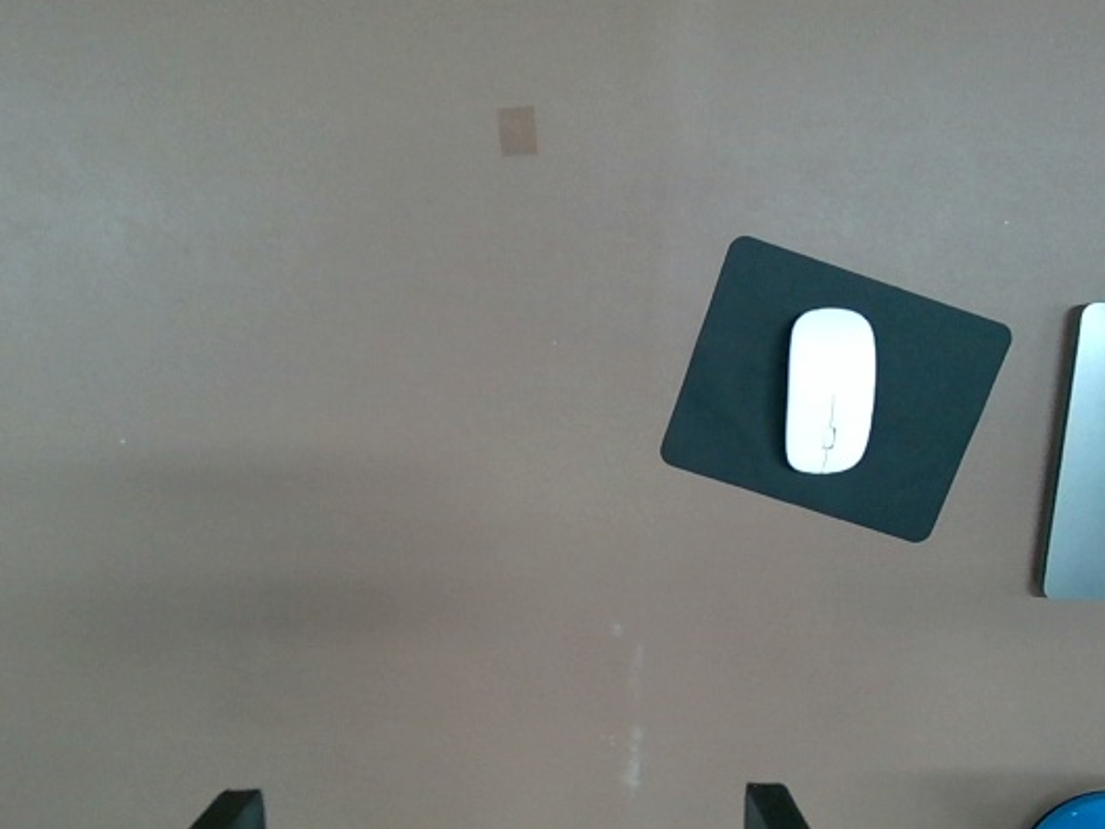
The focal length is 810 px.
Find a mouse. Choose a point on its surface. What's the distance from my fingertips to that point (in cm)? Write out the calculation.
Where the fingertips would meet: at (509, 801), depth ≈ 16.4 cm
Mouse: at (834, 356), depth ≈ 54.0 cm
Forward = object depth − fingertip depth = 54.0 − 16.4 = 37.6 cm
Right of the fingertips ≈ 19.4 cm
Down from the fingertips ≈ -15.5 cm
Straight-line distance = √(forward² + right² + down²) = √(37.6² + 19.4² + (-15.5)²) = 45.1 cm
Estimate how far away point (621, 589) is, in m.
0.595
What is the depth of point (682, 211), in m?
0.540
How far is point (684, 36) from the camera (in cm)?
51.8
